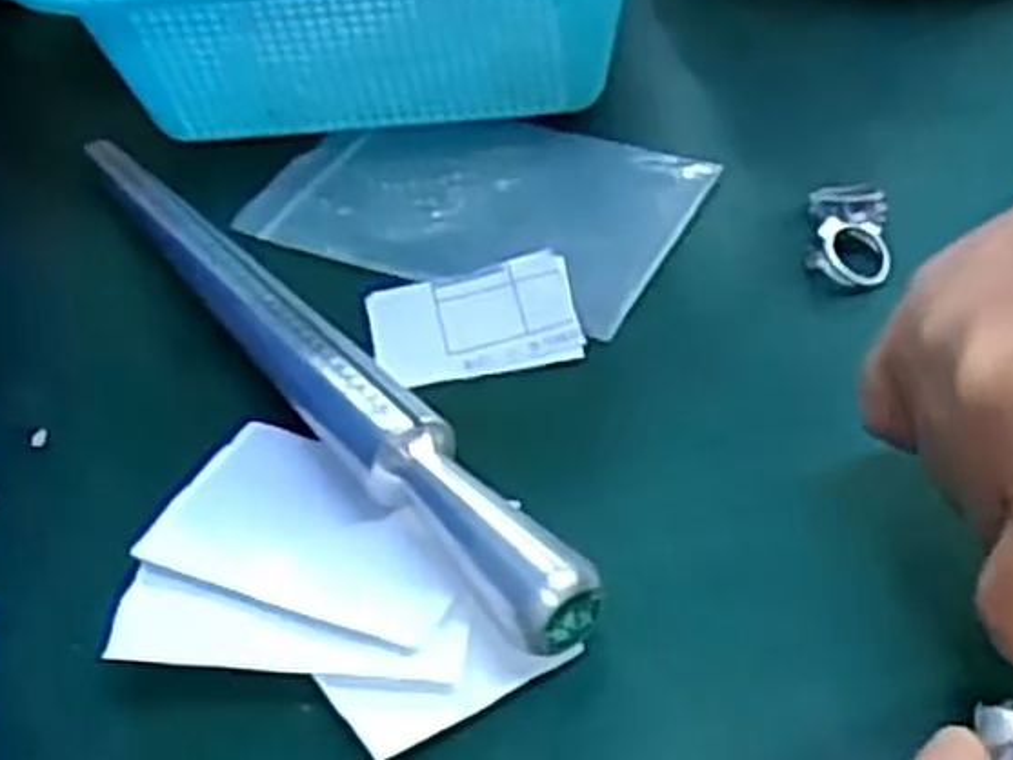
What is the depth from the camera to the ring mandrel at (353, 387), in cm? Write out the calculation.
Edges: (92, 142), (588, 635)
True size across the line of sight: about 18.0 cm
Size in the image = sqrt((588 - 92)^2 + (635 - 142)^2) = 699 px
Focal length: about 1340 px
Depth = focal length * true size / size in the image = 1340 * 18.0 / 699 = 34.5 cm
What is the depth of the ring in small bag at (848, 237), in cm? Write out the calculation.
Edges: (850, 185), (850, 291)
True size across the line of sight: about 3.0 cm
Size in the image = 291 - 185 = 106 px
Depth = focal length * true size / size in the image = 1340 * 3.0 / 106 = 37.9 cm
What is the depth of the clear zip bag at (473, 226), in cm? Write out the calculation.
Edges: (232, 226), (719, 165)
True size across the line of sight: about 14.6 cm
Size in the image = sqrt((719 - 232)^2 + (226 - 165)^2) = 491 px
Depth = focal length * true size / size in the image = 1340 * 14.6 / 491 = 39.8 cm
